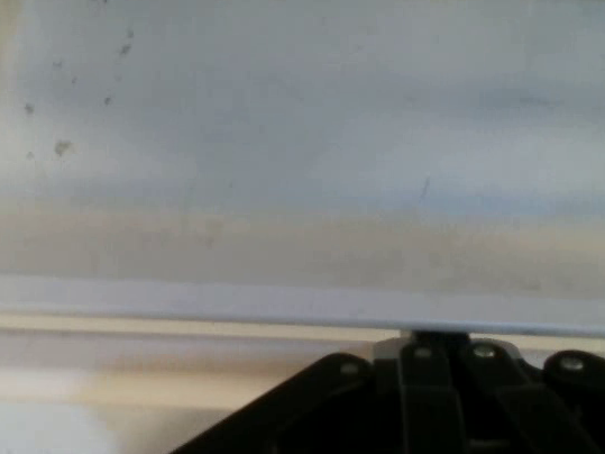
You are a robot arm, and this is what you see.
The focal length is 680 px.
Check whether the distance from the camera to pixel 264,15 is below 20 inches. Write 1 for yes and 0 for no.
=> 1
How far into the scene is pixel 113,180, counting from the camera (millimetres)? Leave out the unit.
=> 326
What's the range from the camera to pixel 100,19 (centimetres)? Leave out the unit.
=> 34.1
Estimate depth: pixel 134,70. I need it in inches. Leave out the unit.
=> 13.3
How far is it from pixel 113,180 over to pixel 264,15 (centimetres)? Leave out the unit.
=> 11.1
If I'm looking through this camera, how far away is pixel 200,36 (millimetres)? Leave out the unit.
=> 339
